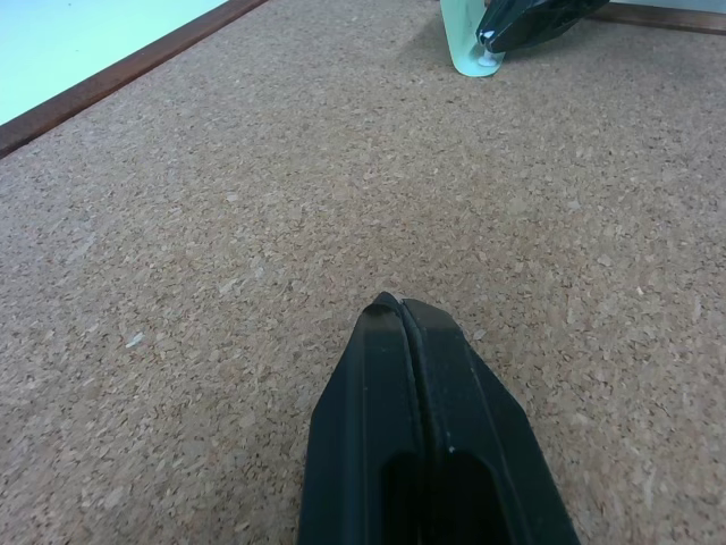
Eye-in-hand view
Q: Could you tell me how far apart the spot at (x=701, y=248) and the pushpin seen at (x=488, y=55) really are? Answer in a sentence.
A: The direct distance between the spot at (x=701, y=248) and the pushpin seen at (x=488, y=55) works out to 114 millimeters.
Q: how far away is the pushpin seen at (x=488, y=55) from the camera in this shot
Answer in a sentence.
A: The pushpin seen at (x=488, y=55) lies at roughly 182 millimeters from the camera.
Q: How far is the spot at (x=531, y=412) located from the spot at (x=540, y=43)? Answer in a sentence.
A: The Euclidean distance from the spot at (x=531, y=412) to the spot at (x=540, y=43) measures 176 millimeters.
